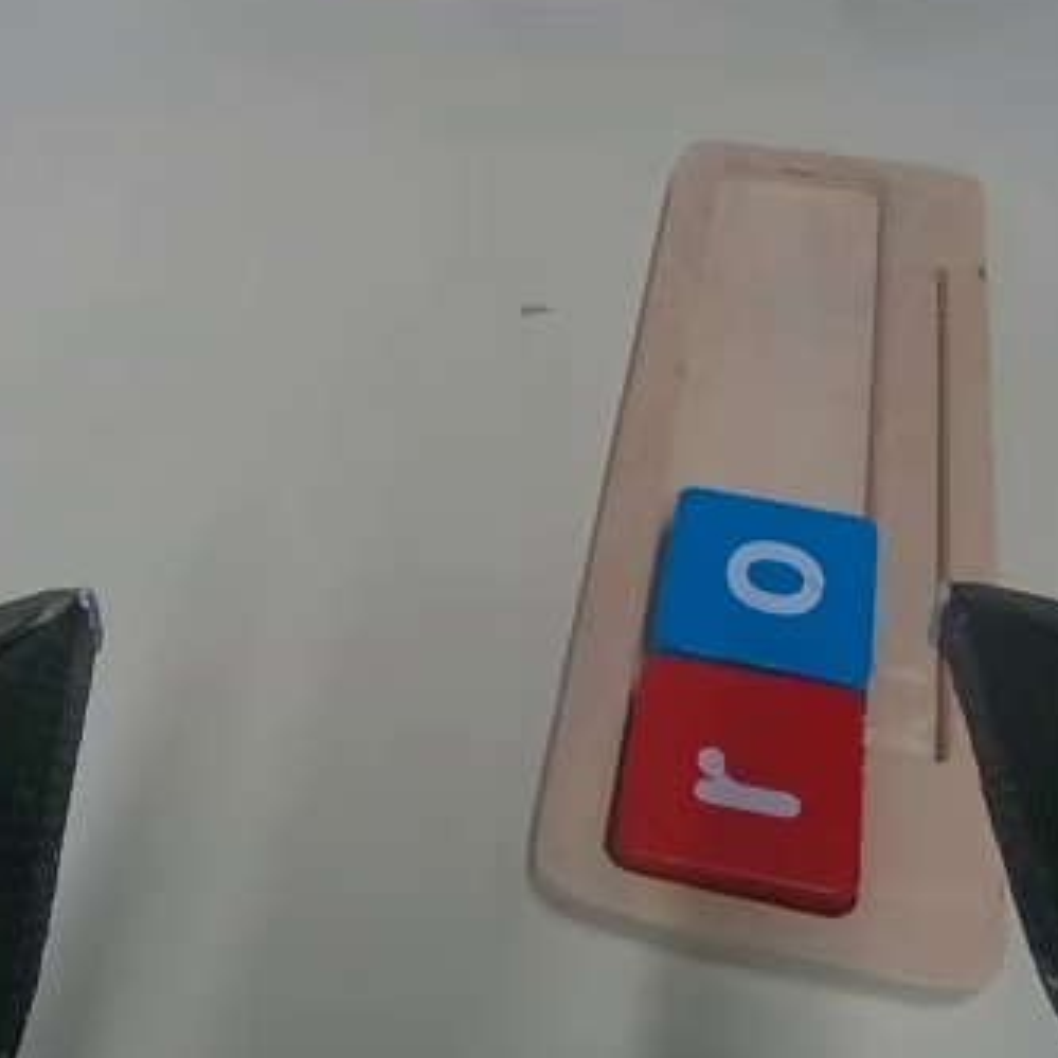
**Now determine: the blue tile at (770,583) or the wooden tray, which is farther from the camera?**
The wooden tray is further.

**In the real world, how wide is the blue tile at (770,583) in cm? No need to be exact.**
roughly 3 cm

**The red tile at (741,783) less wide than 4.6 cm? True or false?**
true

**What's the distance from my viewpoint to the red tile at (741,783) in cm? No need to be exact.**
About 16 cm.

